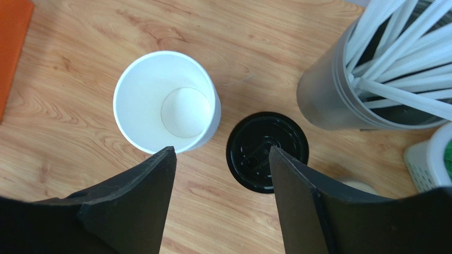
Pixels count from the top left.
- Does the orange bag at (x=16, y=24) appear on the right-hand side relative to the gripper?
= No.
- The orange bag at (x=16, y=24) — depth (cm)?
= 36.1
